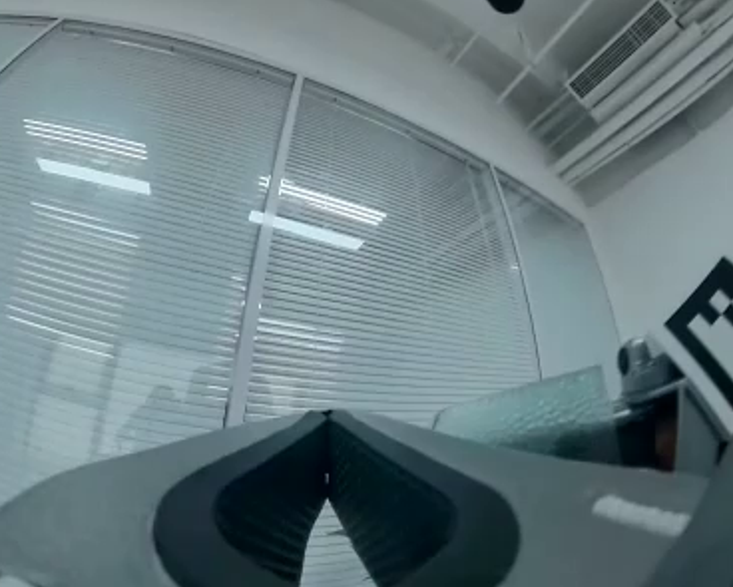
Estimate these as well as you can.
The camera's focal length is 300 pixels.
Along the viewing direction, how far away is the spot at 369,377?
77.3 cm
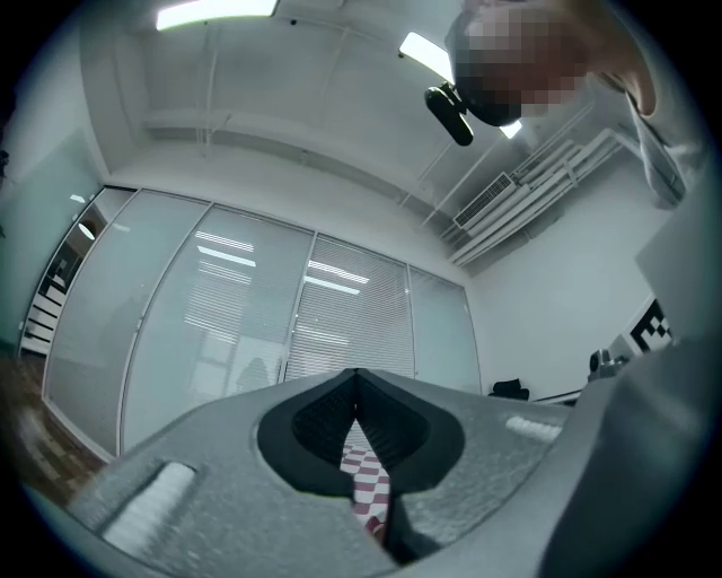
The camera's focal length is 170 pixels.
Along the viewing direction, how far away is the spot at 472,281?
253.8 cm
